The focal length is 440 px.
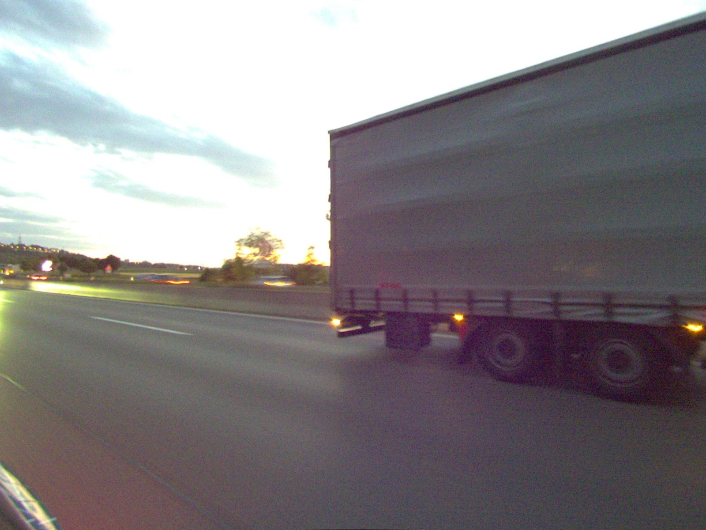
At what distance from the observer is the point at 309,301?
826 cm

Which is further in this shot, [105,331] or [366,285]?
[105,331]

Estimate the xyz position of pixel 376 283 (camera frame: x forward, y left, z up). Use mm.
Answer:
(7108, -382, -288)

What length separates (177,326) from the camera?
12.2m

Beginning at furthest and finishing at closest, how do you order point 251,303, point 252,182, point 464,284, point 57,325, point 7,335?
1. point 251,303
2. point 57,325
3. point 7,335
4. point 252,182
5. point 464,284

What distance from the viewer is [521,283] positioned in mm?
5552

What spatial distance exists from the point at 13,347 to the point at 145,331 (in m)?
2.80

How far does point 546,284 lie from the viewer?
535 cm

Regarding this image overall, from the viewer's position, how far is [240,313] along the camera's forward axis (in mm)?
15857

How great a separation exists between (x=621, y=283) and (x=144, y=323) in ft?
40.7

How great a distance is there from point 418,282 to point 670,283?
10.2ft

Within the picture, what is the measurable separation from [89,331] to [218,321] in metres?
3.43

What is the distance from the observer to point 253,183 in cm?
928

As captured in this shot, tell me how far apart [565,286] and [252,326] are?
8.73 metres

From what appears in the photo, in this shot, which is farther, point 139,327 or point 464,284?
point 139,327

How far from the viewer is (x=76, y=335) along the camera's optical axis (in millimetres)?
10558

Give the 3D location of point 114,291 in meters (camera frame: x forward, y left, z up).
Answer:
(24.91, 13.36, -1.46)

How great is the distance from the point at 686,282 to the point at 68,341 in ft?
36.3

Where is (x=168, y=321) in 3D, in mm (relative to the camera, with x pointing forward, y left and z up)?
(13594, 5643, -1688)

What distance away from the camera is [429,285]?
6.44 metres

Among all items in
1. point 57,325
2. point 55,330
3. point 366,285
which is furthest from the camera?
point 57,325

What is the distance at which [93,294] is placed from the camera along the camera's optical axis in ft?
88.1

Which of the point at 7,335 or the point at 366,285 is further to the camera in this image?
the point at 7,335
